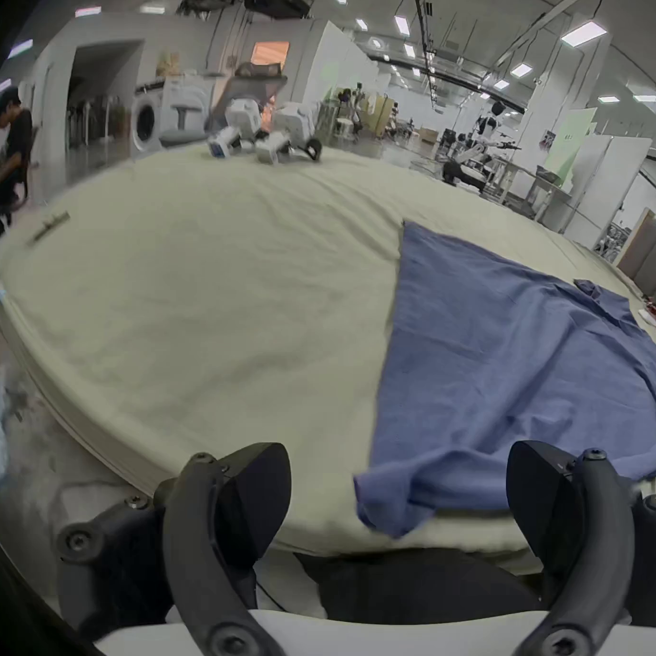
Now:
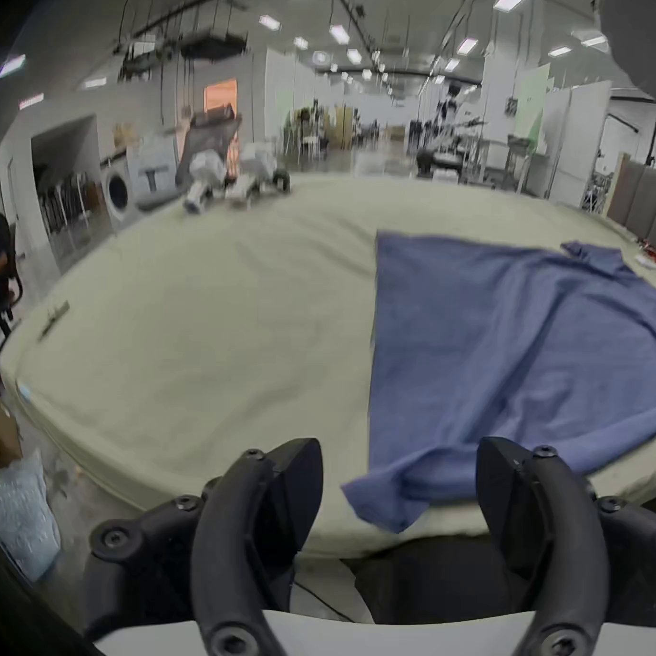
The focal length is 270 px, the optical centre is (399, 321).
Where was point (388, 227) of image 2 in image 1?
[414, 219]
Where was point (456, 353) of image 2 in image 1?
[471, 359]
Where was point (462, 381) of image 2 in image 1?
[476, 388]
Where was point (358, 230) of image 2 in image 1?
[384, 214]
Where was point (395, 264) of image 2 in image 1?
[419, 256]
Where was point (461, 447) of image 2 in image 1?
[477, 454]
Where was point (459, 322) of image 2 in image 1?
[476, 329]
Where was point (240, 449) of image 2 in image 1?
[222, 413]
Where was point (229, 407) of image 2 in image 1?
[217, 361]
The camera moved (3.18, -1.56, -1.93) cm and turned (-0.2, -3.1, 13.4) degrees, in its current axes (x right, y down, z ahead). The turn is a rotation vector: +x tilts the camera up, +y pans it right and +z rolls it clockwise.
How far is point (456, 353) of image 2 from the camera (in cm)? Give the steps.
Same point in image 1: (471, 359)
Lens distortion: small
Without the rotation = (471, 359) rotated by (0.2, 3.1, -13.4) degrees = (494, 339)
Parallax in x = 494 - 456 = 38 px
Pixels from centre = 494 - 399 = 95 px
Depth = (focal length * move right - pixels from centre * move ahead) / parallax = (270 * 3.18 - 95 * (-1.93)) / 38 = (858.6 - (-183.35)) / 38 = 1041.95 / 38 = 27.4 cm
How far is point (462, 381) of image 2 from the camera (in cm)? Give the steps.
Same point in image 1: (476, 388)
Lens distortion: small
Without the rotation = (476, 388) rotated by (0.2, 3.1, -13.4) degrees = (506, 367)
Parallax in x = 506 - 462 = 44 px
Pixels from centre = 506 - 399 = 107 px
Depth = (focal length * move right - pixels from centre * move ahead) / parallax = (270 * 3.18 - 107 * (-1.93)) / 44 = (858.6 - (-206.51)) / 44 = 1065.11 / 44 = 24.2 cm
